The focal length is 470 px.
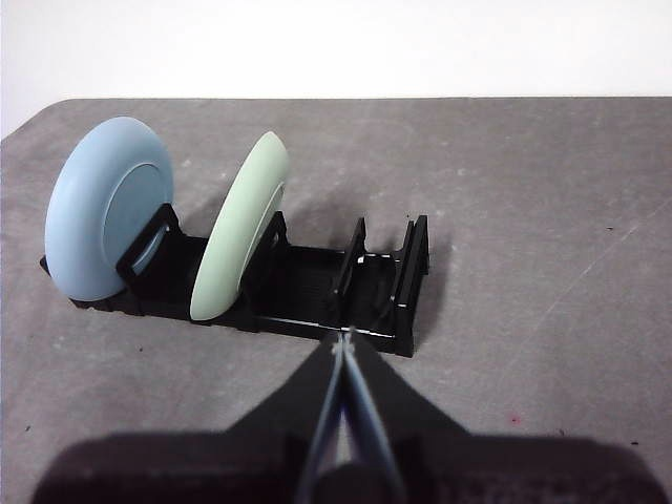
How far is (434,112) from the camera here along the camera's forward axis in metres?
0.754

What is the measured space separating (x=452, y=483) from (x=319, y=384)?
46 millimetres

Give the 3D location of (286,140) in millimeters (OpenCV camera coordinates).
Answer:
(-93, -177, 759)

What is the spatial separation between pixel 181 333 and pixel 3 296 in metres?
0.263

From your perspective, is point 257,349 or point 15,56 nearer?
point 257,349

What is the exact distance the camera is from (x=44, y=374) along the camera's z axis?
0.500 metres

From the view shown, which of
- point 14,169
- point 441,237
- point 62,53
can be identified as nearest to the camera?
point 441,237

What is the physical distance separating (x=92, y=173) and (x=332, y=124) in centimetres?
42.7

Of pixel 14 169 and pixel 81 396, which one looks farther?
pixel 14 169

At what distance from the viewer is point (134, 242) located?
0.515m

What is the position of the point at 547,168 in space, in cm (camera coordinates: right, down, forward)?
(26.4, -10.6, 61.6)

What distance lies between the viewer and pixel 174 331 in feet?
1.700

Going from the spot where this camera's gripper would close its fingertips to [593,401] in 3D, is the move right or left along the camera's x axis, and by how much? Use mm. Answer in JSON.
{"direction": "right", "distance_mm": 210}

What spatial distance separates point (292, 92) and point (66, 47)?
44.6 centimetres

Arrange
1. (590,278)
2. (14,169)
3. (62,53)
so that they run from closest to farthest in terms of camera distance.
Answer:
(590,278), (14,169), (62,53)

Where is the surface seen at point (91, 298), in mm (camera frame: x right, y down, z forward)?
(-261, 50, 492)

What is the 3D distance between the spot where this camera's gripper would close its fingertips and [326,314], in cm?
35.5

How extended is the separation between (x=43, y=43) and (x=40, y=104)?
0.160 metres

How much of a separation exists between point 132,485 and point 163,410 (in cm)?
44.5

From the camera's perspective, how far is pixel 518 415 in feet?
1.319

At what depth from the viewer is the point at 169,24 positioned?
2.681 ft

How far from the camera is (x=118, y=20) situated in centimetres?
83.3

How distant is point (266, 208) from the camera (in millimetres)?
420

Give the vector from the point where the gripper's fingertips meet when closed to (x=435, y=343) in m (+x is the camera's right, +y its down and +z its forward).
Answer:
(0.089, 0.065, 0.328)

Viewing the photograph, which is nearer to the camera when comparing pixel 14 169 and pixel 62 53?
pixel 14 169

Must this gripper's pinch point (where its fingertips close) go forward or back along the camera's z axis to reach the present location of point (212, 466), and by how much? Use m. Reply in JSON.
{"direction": "back", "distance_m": 0.081}

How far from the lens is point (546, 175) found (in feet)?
1.990
